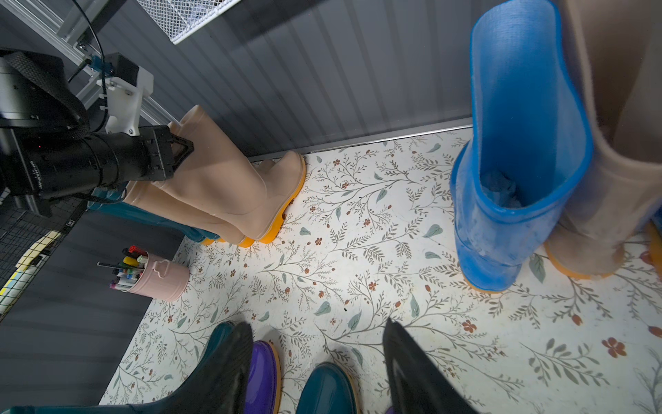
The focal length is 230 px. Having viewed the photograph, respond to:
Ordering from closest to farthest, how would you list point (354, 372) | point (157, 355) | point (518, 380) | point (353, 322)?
point (518, 380)
point (354, 372)
point (353, 322)
point (157, 355)

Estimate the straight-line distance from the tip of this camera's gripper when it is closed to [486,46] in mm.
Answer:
227

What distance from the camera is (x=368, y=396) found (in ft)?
1.054

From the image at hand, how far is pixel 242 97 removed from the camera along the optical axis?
1.966 ft

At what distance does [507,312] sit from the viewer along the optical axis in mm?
296

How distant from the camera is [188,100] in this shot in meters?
0.663

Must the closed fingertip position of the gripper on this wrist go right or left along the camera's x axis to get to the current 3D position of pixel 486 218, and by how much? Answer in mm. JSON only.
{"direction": "right", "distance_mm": 91}

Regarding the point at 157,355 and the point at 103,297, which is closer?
the point at 157,355

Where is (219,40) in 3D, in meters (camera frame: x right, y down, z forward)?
(-0.209, -0.315, 0.483)

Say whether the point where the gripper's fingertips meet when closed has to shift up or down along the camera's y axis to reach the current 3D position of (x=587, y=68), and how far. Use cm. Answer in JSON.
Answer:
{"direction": "up", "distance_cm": 11.8}

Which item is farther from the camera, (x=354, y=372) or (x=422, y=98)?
(x=422, y=98)

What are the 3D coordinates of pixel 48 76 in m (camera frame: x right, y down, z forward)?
(-0.245, -0.106, 0.208)

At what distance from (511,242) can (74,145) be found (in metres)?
0.390

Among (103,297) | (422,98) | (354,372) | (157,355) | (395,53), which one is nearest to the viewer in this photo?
(354,372)

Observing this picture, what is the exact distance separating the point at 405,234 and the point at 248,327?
1.175 feet

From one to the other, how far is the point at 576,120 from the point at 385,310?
316 mm

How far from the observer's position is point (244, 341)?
0.292ft

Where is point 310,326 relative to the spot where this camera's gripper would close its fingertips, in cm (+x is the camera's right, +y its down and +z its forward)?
(-1.8, 15.2, 31.3)

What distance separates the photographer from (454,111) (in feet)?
1.563

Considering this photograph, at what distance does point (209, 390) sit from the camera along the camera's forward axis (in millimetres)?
65

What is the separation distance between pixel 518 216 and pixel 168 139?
36.5 centimetres

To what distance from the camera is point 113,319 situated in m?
0.639

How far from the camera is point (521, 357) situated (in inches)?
10.69

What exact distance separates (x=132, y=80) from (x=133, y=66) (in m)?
0.017

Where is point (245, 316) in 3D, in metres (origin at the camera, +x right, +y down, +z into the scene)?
(-0.155, 0.220, 0.482)

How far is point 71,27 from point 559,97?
87.1 centimetres

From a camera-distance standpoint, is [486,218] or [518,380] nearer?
[486,218]
